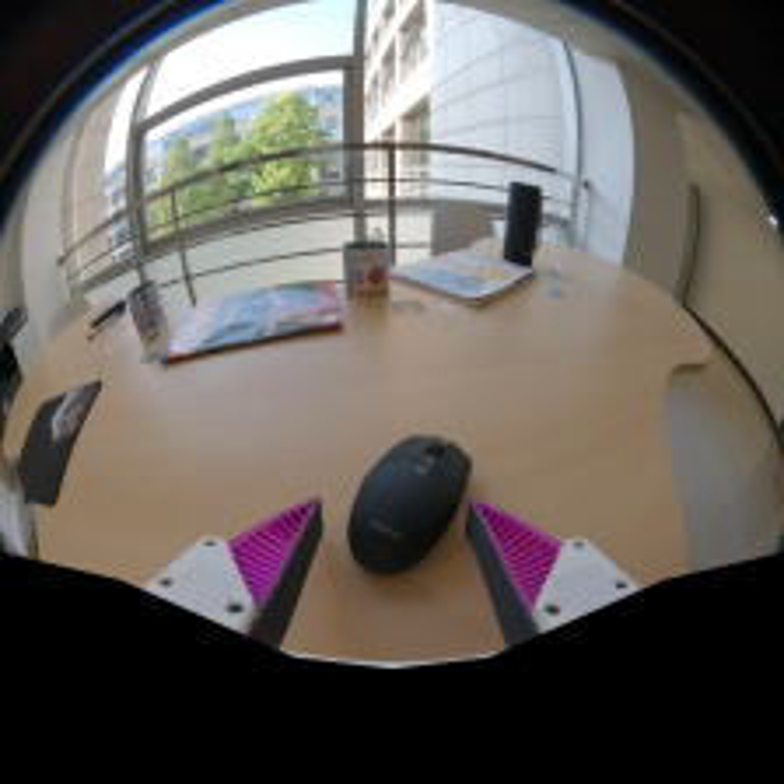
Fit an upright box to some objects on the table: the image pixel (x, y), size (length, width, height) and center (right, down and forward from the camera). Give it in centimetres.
- black computer mouse: [411, 495]; [10.0, 5.9, 3.8]; [1.2, 7.3, 19.0] cm

